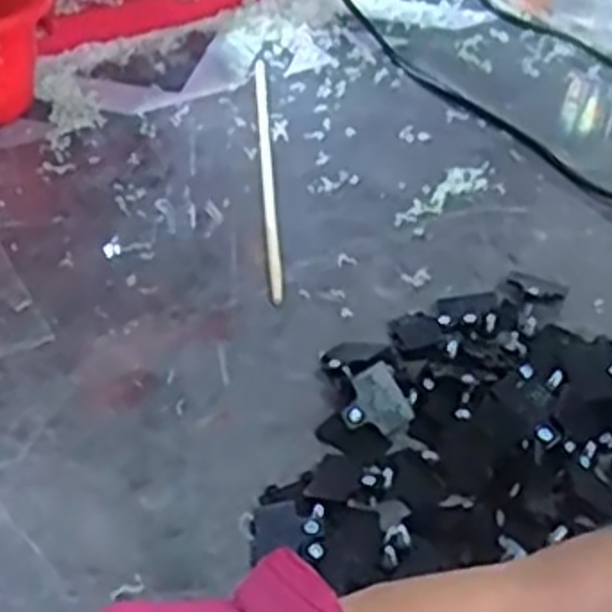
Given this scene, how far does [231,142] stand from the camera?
502mm

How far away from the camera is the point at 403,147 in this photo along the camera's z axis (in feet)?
1.651

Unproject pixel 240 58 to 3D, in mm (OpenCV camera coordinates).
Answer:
(-37, -137, 563)

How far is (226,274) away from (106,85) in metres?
0.173

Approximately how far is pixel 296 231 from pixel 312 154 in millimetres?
62

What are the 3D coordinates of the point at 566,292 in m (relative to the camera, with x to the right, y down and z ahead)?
(0.107, -0.005, 0.427)

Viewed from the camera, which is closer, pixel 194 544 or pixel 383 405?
pixel 194 544

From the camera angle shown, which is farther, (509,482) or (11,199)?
(11,199)

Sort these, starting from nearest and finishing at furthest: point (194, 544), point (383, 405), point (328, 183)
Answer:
point (194, 544)
point (383, 405)
point (328, 183)

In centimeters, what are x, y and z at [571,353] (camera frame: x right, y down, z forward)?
(10.0, 1.8, 38.6)

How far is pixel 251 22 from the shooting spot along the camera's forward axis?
59.0 centimetres

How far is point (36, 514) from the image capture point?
32.8 cm

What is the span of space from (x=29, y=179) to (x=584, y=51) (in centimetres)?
32.2

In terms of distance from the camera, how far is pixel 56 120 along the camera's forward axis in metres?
0.504

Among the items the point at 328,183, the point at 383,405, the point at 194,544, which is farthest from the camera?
the point at 328,183

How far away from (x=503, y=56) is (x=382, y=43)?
0.222ft

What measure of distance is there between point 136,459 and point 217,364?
5.5cm

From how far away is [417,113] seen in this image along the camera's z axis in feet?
1.736

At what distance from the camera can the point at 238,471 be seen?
344 millimetres

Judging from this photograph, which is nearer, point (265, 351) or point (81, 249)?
point (265, 351)

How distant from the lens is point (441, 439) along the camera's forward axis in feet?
1.160

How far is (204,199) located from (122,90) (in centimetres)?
11.0

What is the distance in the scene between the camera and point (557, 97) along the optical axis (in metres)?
0.552
